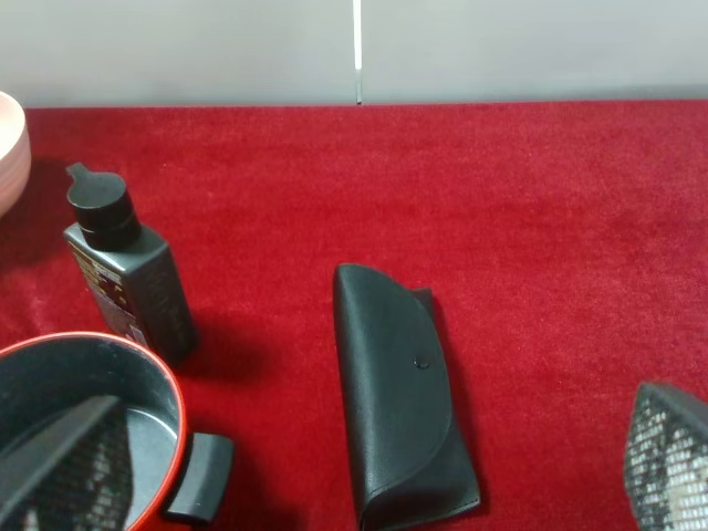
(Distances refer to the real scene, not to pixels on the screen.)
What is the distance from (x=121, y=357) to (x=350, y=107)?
1.201ft

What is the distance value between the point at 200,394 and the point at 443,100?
1.360 ft

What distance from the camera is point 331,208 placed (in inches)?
22.24

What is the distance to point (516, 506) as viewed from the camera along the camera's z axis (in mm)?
389

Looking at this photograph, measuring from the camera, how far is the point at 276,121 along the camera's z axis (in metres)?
0.651

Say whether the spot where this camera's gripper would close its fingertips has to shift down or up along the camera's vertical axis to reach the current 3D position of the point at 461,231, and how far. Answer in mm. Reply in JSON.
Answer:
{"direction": "up", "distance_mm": 58}

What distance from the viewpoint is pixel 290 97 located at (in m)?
0.698

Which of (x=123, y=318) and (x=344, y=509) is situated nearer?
(x=344, y=509)

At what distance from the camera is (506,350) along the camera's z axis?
0.462 meters

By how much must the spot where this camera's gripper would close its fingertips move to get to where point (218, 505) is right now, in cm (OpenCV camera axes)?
(-7.0, 8.6, 21.1)

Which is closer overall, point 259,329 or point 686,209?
point 259,329

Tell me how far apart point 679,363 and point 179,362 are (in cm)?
33.6

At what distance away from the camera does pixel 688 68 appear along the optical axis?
684 mm

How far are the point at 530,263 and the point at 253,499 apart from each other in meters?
0.268

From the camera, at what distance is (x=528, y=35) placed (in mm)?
655

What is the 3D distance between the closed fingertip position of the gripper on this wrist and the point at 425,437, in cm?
26.9

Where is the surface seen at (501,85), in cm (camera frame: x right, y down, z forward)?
(14.9, -18.6, 69.4)

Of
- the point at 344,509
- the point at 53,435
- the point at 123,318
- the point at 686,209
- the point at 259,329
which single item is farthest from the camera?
the point at 686,209

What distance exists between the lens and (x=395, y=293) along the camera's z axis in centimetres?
45.2

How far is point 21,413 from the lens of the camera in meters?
0.411

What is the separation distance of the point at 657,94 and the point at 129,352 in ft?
1.936

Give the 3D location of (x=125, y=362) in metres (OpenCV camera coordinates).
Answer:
(-0.135, 0.056, 0.399)

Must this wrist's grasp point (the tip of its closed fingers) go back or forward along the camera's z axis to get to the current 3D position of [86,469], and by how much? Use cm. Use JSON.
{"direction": "back", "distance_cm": 1.9}

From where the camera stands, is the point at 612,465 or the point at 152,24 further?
the point at 152,24

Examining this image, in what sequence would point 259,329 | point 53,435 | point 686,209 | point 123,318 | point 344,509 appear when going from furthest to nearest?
point 686,209 → point 259,329 → point 123,318 → point 344,509 → point 53,435

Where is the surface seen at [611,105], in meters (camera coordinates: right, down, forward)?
(0.248, -0.157, 0.660)

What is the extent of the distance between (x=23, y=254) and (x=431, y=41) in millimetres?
413
